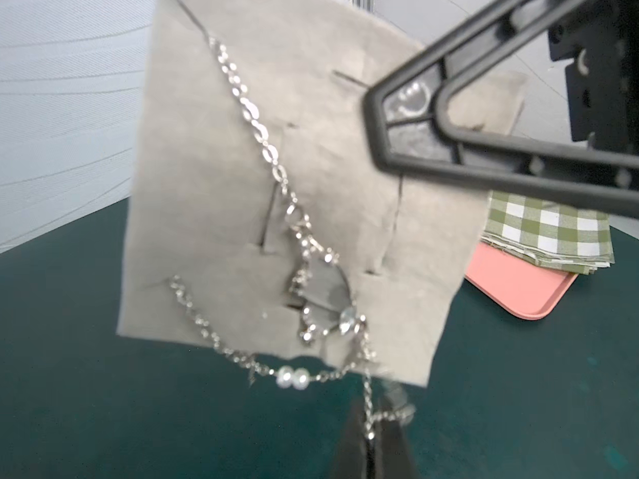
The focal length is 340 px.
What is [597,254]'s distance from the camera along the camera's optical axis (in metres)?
0.390

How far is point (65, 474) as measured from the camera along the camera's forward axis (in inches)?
12.98

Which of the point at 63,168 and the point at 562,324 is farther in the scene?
the point at 63,168

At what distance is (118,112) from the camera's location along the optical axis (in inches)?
20.69

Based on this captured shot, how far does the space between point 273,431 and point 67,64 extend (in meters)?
0.474

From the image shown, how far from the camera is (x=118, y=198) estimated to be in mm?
582

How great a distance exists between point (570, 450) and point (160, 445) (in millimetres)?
365

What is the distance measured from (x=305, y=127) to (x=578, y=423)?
15.04 inches

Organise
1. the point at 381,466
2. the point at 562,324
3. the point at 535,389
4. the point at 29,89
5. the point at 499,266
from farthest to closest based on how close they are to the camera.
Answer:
the point at 29,89
the point at 499,266
the point at 562,324
the point at 535,389
the point at 381,466

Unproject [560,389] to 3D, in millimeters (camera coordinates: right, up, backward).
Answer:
(243, -142, -319)

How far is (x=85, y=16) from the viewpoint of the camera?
456 mm

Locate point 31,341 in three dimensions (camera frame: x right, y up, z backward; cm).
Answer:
(-30.1, -10.1, -42.0)

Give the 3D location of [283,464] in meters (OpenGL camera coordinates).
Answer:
(-0.028, -0.181, -0.310)

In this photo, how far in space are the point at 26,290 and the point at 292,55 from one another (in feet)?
1.726

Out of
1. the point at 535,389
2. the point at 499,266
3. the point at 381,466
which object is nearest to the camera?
the point at 381,466

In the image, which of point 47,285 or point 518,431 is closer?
point 518,431

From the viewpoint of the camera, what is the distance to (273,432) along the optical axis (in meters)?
0.329

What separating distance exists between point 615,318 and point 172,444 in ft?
1.578

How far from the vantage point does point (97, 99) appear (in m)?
0.504

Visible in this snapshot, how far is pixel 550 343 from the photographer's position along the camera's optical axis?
350 millimetres

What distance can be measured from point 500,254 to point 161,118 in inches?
17.95

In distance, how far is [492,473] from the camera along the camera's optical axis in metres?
0.284
